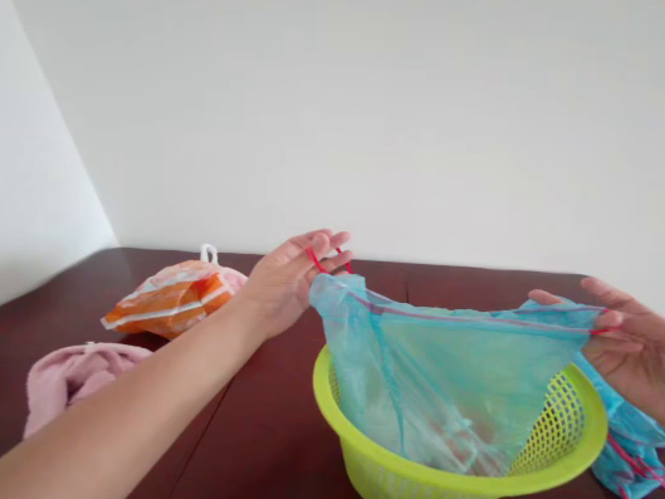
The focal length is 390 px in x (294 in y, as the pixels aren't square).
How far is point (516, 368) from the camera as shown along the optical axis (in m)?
0.33

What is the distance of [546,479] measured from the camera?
236 millimetres

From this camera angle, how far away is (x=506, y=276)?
0.84m

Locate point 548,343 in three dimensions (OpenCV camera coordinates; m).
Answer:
(0.187, 0.108, 0.314)

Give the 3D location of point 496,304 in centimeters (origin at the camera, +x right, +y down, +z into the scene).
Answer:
(36.8, 16.5, 84.2)

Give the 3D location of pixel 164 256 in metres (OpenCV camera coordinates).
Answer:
(-0.583, 0.039, 1.417)

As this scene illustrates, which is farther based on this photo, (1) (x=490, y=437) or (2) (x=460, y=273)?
(2) (x=460, y=273)

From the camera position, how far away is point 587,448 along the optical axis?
25.9 cm

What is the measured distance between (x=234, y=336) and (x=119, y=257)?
3.437 feet

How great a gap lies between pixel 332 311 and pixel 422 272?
1.987 feet

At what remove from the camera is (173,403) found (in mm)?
307

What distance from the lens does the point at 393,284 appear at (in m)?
0.94

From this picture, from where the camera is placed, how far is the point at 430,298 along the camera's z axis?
892 mm

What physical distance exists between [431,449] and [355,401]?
0.10 metres

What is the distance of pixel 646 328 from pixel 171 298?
0.63 m

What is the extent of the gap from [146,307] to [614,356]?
653 millimetres

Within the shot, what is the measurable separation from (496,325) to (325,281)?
0.539ft

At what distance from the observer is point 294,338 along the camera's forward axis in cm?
62.2

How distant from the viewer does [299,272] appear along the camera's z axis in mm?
396
